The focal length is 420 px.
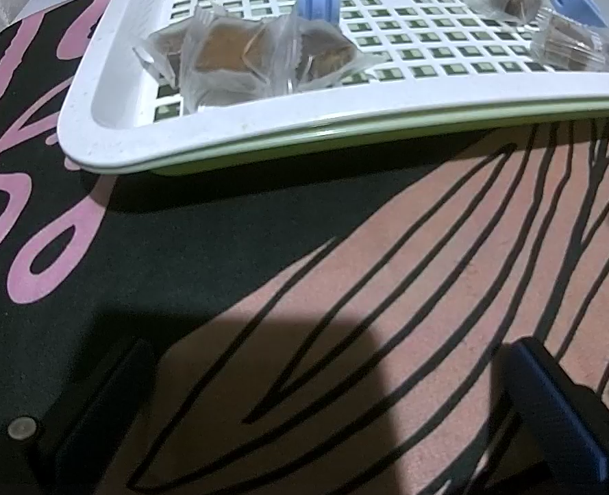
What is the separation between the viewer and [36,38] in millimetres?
236

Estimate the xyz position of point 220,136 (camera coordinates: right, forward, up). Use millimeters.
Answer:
(-24, 114, 31)

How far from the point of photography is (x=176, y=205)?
14.7 centimetres

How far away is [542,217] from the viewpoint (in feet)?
0.448

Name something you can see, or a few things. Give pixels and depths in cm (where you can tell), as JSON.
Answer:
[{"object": "cartoon-print cloth", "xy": [404, 249], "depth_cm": 13.3}, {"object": "green tray", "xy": [267, 150]}]

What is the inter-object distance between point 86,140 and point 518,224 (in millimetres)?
148

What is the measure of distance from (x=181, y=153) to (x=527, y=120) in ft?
0.468

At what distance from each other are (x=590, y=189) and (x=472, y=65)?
3.03 inches

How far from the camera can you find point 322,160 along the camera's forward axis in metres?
0.155

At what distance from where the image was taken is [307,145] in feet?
0.470

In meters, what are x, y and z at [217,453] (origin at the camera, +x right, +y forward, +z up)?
(-0.024, 0.101, -0.055)

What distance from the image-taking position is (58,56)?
0.217 meters

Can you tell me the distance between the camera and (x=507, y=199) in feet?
0.465

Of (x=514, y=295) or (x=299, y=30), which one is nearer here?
(x=514, y=295)

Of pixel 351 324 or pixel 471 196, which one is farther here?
pixel 471 196

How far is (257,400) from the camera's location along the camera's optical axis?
0.359 ft

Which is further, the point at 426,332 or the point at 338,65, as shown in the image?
the point at 338,65

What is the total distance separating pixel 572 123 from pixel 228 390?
7.28 inches
